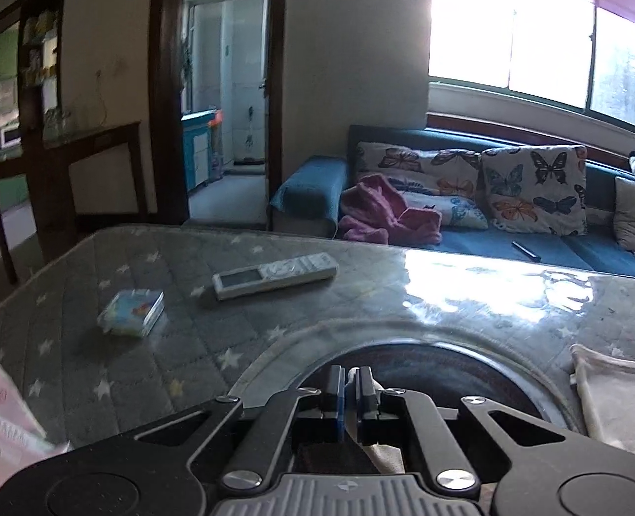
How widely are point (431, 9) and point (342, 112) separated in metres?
0.76

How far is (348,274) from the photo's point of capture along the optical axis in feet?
1.59

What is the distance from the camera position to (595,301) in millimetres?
420

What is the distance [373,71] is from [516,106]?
1193 millimetres

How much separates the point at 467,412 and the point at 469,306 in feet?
1.18

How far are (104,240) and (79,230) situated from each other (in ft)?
7.01

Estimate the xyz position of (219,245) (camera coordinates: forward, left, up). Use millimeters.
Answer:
(564, 154, 21)

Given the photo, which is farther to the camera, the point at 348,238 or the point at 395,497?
the point at 348,238

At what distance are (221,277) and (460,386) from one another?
1.002 feet

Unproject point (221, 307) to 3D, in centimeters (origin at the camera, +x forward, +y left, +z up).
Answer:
(41.6, 11.3, -5.6)

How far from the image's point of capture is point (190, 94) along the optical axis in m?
3.35

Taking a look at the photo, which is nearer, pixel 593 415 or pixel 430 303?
pixel 593 415

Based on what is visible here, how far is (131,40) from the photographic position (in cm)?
170.0

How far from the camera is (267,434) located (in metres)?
0.08

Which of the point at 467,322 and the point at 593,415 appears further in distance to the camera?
the point at 467,322

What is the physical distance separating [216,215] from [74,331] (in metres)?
2.23

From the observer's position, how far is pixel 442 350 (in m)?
0.35

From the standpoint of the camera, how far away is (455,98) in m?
2.24

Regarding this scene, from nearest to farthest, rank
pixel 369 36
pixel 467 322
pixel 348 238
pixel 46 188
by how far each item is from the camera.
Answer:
pixel 467 322 < pixel 348 238 < pixel 369 36 < pixel 46 188

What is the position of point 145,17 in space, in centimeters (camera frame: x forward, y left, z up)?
(163.6, 103.0, 141.4)

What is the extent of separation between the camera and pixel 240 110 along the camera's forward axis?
379.8 cm

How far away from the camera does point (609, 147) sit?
2.10 m

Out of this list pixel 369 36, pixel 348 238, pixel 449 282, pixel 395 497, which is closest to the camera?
pixel 395 497
